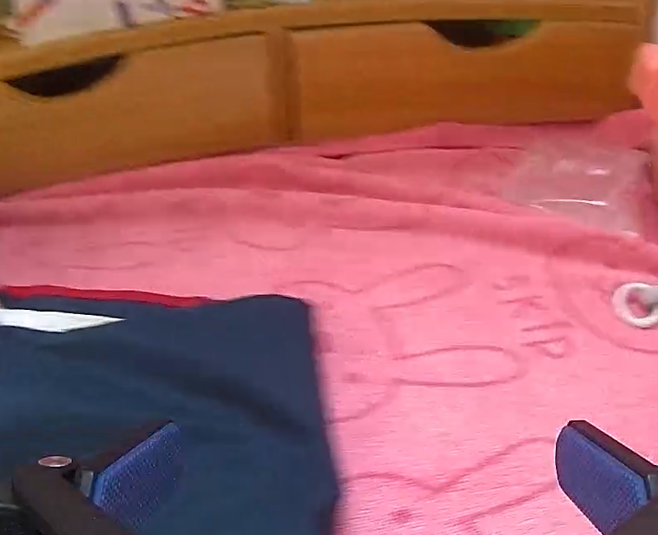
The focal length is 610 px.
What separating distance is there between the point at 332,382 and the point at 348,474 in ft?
0.132

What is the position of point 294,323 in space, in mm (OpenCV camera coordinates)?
(-13, 20, 224)

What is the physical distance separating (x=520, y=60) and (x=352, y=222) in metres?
0.149

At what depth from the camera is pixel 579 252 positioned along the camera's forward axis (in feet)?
0.888

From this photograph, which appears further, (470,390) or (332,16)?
(332,16)

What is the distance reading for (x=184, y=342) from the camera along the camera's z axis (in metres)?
0.204

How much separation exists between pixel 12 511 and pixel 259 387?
0.385 ft

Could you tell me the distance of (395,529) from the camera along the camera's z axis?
17.6 centimetres

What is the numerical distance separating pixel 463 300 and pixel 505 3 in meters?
0.186

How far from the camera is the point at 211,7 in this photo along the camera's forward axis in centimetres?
30.0

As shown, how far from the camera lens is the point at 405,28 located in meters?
0.320

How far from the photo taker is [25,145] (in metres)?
0.312

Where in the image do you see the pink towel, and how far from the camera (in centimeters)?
(524, 291), 25.6 centimeters

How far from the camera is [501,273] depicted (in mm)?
265

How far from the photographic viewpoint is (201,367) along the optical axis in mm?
197

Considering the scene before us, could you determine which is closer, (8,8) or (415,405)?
(415,405)

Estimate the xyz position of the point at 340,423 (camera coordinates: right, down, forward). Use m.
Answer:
(0.004, 0.054, 0.209)

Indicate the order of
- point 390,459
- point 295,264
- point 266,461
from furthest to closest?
point 295,264 > point 390,459 > point 266,461

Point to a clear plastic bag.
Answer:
(581, 184)
